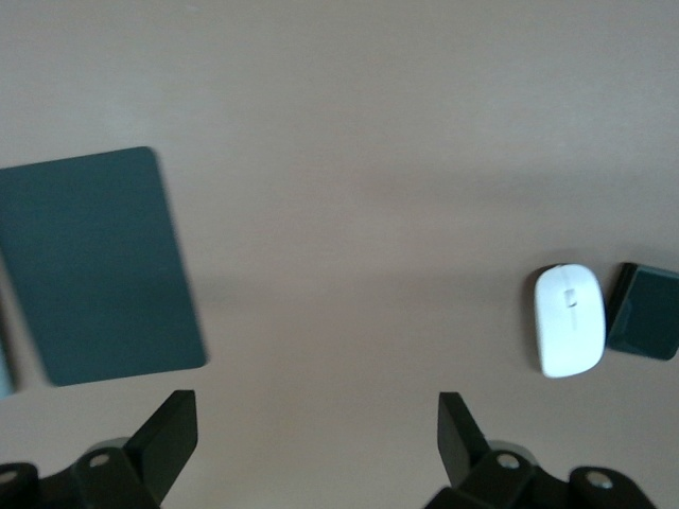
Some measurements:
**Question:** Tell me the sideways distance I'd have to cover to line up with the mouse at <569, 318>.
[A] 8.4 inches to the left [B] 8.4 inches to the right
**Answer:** B

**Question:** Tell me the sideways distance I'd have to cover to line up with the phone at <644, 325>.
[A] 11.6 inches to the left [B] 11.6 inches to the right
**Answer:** B

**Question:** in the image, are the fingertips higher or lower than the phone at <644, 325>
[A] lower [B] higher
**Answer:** A

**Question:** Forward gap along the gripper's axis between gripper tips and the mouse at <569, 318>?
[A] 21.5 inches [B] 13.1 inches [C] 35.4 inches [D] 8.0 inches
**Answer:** D

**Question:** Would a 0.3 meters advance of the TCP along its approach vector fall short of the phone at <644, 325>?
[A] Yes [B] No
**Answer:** B

